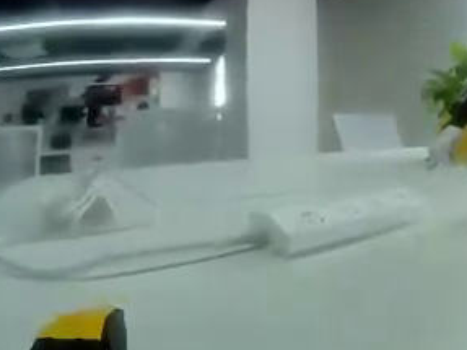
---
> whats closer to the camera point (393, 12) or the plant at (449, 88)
The plant at (449, 88)
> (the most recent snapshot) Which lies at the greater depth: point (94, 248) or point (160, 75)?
Point (160, 75)
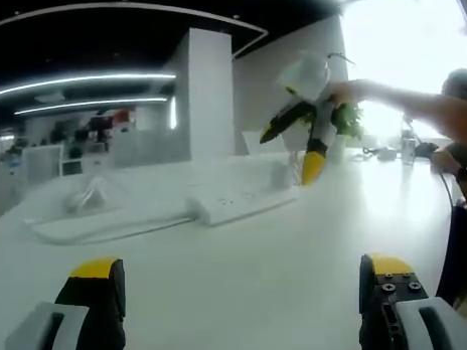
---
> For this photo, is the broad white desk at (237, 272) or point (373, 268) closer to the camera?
Point (373, 268)
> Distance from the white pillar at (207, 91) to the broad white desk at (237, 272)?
2.82 m
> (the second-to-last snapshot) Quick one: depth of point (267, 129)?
2.82 m
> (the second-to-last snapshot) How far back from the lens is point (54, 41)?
3.78 m
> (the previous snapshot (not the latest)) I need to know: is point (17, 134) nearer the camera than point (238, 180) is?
No
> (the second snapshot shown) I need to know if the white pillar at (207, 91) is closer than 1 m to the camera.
No
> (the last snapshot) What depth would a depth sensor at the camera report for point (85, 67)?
2.95 m
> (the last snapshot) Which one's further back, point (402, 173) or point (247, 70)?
Point (247, 70)
